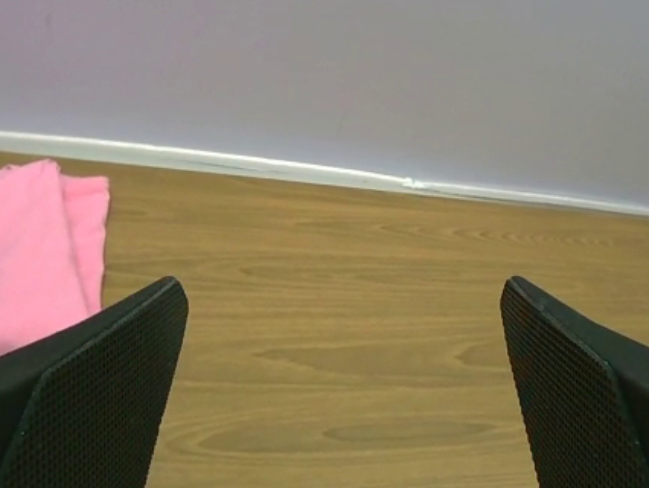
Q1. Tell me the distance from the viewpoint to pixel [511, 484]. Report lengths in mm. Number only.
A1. 481

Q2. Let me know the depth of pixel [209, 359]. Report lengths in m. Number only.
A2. 0.496

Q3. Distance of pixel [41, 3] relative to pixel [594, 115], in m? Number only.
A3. 0.625

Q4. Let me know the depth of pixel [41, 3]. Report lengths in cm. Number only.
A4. 54.9

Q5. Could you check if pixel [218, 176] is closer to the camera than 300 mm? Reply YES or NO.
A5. NO.

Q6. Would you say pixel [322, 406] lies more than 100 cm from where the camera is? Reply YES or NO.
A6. NO.

